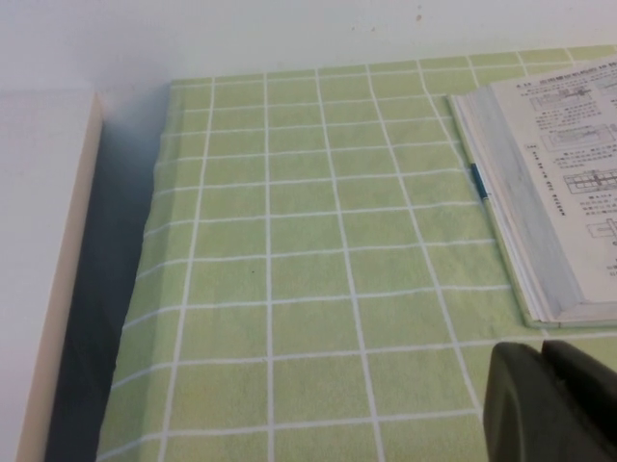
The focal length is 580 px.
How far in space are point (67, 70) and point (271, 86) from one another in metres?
0.180

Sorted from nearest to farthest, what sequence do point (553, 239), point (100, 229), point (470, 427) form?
point (470, 427), point (553, 239), point (100, 229)

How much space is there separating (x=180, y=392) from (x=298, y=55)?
354 millimetres

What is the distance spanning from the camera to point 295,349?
0.990 ft

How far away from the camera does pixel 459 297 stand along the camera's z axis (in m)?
0.325

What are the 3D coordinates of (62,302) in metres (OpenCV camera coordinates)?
(-0.143, 0.038, 0.346)

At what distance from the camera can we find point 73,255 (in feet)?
1.245

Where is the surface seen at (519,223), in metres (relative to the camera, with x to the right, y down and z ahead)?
(0.134, -0.009, 0.365)

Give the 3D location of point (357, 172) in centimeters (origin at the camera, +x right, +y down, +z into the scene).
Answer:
(3.8, -4.8, 42.1)

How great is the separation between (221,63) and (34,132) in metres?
0.170

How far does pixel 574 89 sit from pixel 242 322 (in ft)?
1.080

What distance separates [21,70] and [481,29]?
415 millimetres

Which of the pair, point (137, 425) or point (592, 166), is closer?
point (137, 425)

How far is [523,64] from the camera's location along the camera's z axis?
538 millimetres

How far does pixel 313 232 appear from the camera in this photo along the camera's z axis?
37.1 centimetres

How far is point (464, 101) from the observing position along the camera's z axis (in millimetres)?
490

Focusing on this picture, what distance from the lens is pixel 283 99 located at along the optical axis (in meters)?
0.507

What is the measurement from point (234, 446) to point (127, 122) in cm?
38.4

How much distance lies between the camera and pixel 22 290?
344 mm

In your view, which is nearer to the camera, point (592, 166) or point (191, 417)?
point (191, 417)

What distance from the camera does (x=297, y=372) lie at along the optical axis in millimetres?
291

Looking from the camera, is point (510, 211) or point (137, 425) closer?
point (137, 425)

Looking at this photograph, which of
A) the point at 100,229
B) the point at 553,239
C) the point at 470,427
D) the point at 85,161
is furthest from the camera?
the point at 100,229
